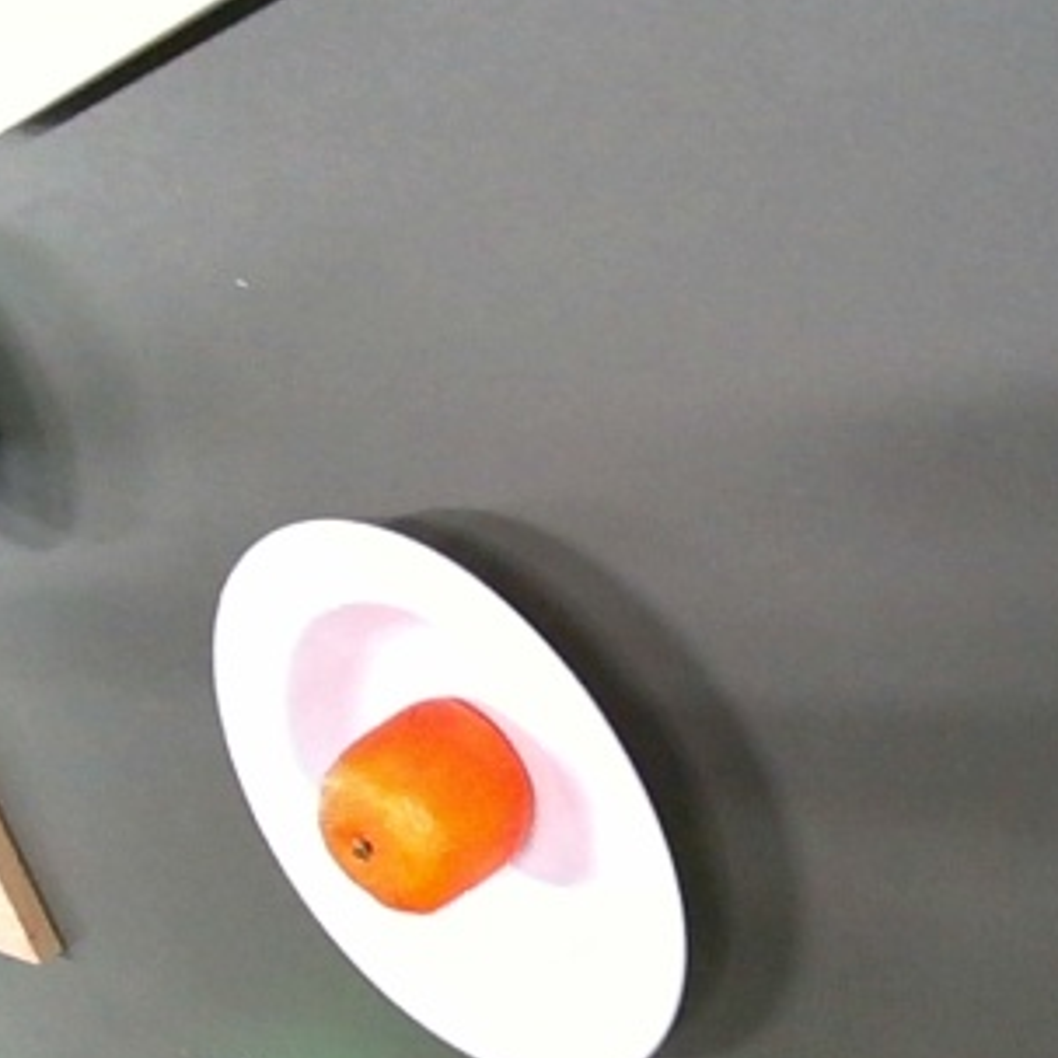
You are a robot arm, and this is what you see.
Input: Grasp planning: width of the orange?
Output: approximately 68 mm
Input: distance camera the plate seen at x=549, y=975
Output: approximately 484 mm
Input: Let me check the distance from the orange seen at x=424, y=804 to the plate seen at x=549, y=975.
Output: approximately 91 mm
